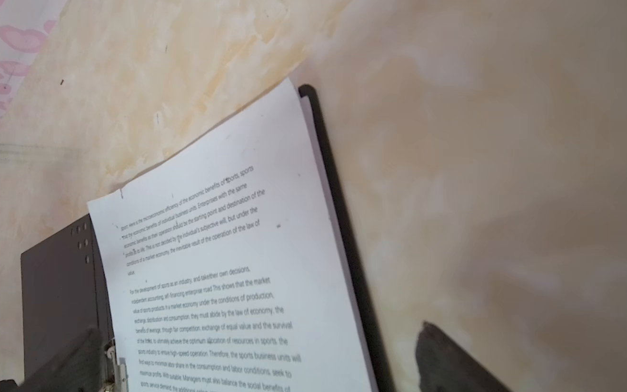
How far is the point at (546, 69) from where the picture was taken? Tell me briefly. The point at (546, 69) appears at a camera distance of 4.2 inches.
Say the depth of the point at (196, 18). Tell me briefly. Seen from the camera, the point at (196, 18) lies at a depth of 7.6 inches.
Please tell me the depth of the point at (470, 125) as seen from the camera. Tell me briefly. The point at (470, 125) is at a depth of 4.7 inches.
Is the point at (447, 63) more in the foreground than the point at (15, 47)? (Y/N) Y
